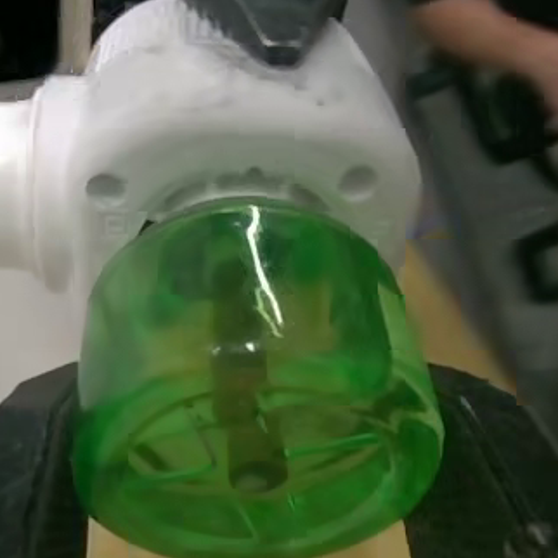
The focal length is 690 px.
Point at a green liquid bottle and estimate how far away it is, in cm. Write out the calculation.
Location: (259, 427)
Endpoints: (80, 382), (430, 382)
Span in pixels = 430 - 80 = 350 px
Physical span ≈ 3.9 cm
Distance = focal length · physical span / span in pixels = 690 · 3.9 / 350 = 7.7 cm
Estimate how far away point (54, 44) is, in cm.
16.7
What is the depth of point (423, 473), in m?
0.07
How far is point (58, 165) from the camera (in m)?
0.10
